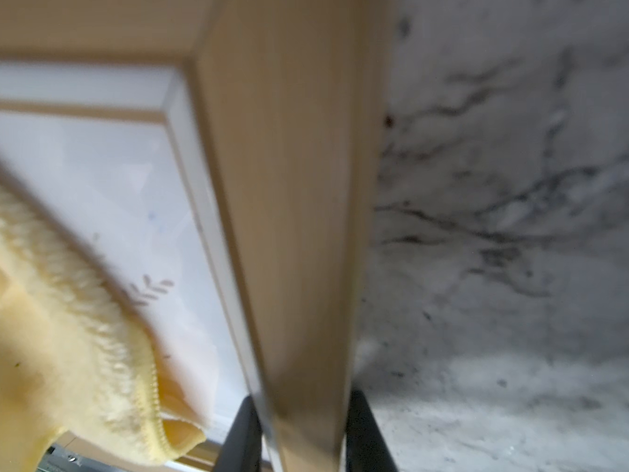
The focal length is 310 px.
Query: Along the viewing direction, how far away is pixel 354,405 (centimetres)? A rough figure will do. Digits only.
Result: 8
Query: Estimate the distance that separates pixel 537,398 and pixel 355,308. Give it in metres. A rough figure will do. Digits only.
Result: 0.05
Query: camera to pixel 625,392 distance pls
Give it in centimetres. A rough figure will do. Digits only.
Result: 6
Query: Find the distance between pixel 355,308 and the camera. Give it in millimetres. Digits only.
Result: 62
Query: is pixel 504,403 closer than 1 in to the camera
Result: no
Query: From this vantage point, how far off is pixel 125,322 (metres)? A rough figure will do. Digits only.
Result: 0.07
